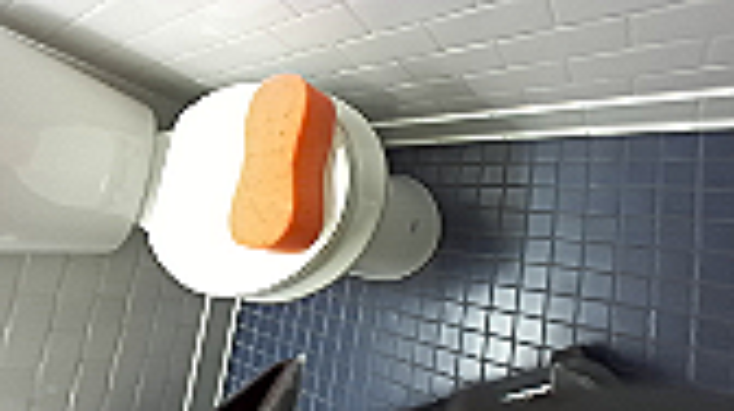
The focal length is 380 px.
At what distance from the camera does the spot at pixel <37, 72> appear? 672 millimeters.
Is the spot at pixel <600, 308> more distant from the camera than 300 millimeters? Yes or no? Yes.
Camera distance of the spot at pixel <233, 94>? 674 millimeters.
